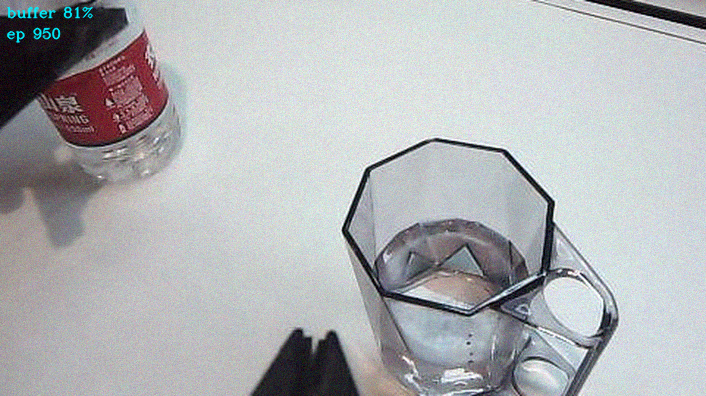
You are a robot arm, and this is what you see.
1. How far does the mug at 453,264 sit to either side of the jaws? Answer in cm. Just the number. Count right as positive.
4.2
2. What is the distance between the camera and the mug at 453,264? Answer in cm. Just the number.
33.6
